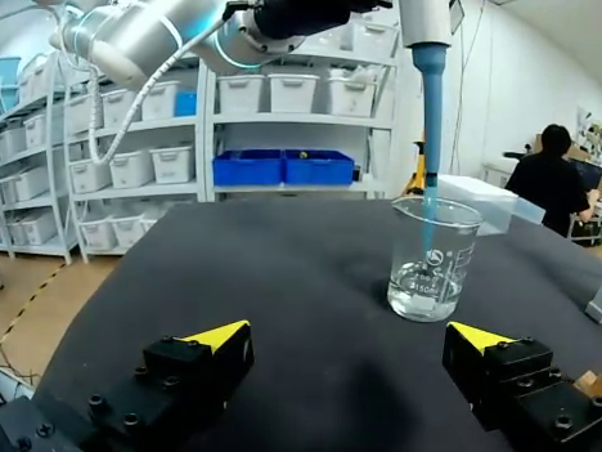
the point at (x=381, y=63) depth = 142.0 cm
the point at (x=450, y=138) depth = 203.7 cm
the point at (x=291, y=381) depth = 13.5 cm
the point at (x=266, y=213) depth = 41.2 cm
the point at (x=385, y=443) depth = 9.4 cm
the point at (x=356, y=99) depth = 147.8 cm
